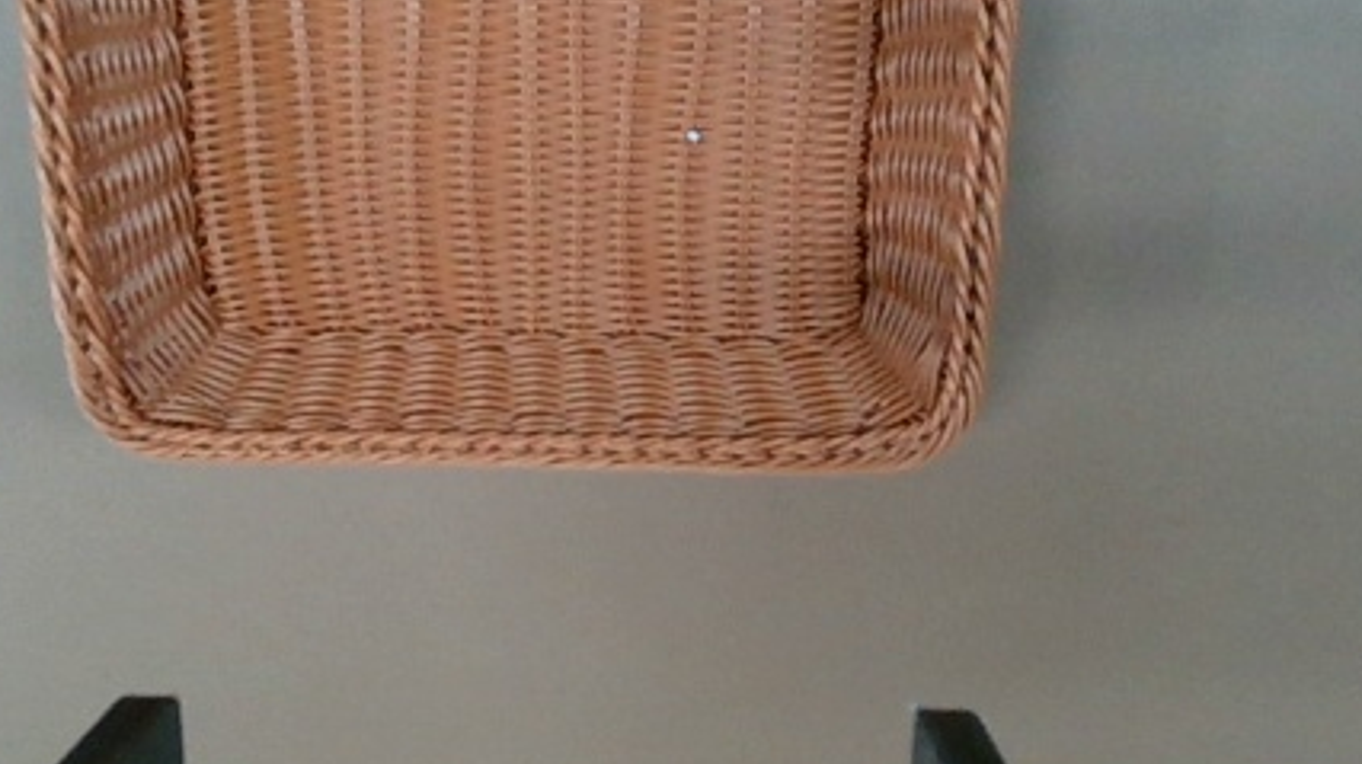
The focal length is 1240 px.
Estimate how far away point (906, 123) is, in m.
0.476
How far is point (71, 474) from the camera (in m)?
0.541
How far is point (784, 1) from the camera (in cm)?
48.0
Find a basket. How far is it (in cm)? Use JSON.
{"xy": [500, 119], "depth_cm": 49.5}
